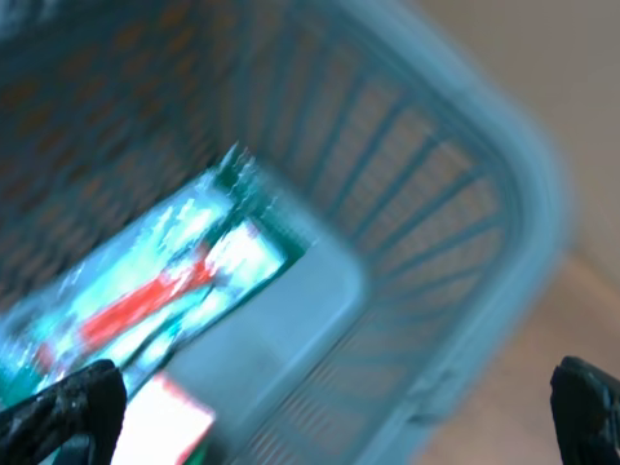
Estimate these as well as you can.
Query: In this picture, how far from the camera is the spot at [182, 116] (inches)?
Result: The camera sees the spot at [182, 116] at a depth of 14.4 inches.
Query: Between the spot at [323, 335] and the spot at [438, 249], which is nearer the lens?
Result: For the spot at [438, 249] versus the spot at [323, 335], closer to the camera is the spot at [438, 249].
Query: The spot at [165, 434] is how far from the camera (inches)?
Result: Relative to the camera, the spot at [165, 434] sits at a depth of 11.2 inches.
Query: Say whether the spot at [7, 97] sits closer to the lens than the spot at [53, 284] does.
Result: Yes.
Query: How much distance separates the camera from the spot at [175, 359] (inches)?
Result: The spot at [175, 359] sits 15.9 inches from the camera.
